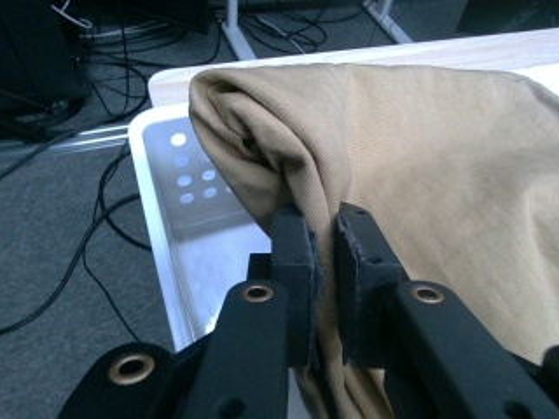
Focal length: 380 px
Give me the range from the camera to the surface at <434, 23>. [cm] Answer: around 179.3 centimetres
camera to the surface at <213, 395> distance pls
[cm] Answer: around 4.8 centimetres
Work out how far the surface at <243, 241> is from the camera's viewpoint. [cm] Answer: around 25.0 centimetres
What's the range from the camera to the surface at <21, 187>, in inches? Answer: around 42.1 inches
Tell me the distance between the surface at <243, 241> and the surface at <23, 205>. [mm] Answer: around 1039 millimetres
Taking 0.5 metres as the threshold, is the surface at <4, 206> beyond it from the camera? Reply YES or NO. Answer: YES
